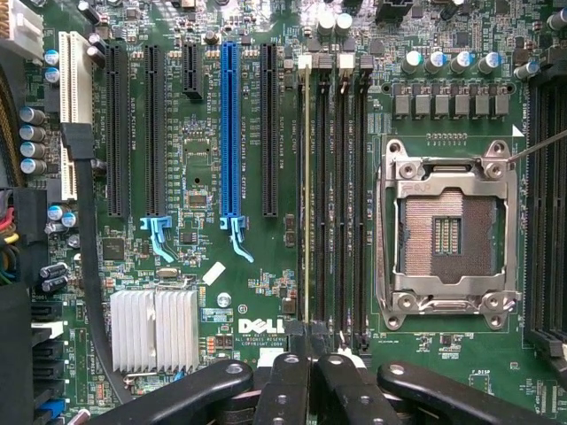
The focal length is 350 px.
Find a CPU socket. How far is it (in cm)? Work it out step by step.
Position in the image: (450, 232)
Edge pixels: (447, 158), (447, 313)
Size in the image = 313 - 158 = 155 px
True size ≈ 8.3 cm
Depth = focal length · true size / size in the image = 350 · 8.3 / 155 = 18.7 cm
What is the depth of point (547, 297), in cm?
18.7
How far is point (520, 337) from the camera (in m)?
0.190
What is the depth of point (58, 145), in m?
0.191
